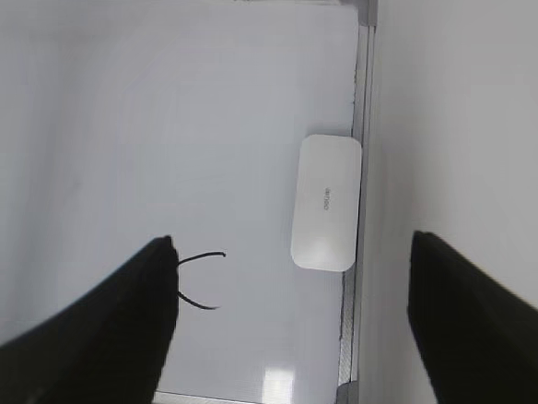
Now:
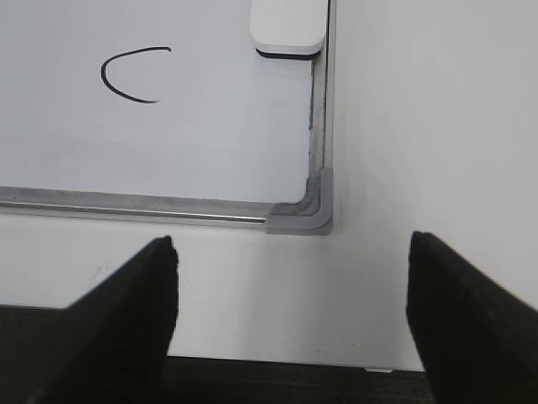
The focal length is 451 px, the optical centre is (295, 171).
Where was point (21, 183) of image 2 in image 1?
hidden
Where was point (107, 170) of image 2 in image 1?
[183, 372]
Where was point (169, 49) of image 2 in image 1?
[223, 254]
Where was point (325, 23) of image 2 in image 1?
[353, 240]
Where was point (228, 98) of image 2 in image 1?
[273, 305]
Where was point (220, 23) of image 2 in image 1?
[265, 227]
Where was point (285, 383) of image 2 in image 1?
out of view
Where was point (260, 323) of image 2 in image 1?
out of view
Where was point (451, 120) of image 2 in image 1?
hidden
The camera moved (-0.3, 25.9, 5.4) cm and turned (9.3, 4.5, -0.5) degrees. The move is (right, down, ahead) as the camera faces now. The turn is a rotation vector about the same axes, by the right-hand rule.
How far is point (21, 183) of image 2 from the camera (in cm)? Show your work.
Same point in image 1: hidden, so can't triangulate
Estimated depth ≈ 33.0 cm
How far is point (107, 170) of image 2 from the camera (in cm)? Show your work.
Same point in image 1: (183, 372)
Lens distortion: small
With the camera's turn undone = (183, 372) rotated by (-9.3, -4.5, 0.5) degrees = (130, 473)
Shift in y = 473 - 170 = 303 px
Pixels from centre = 473 - 171 = 302 px
Depth = (focal length · move down - pixels from centre · move ahead) / shift = (451 · 25.9 - 302 · 5.4) / 303 = (11680.9 - 1630.8) / 303 = 10050.1 / 303 = 33.2 cm
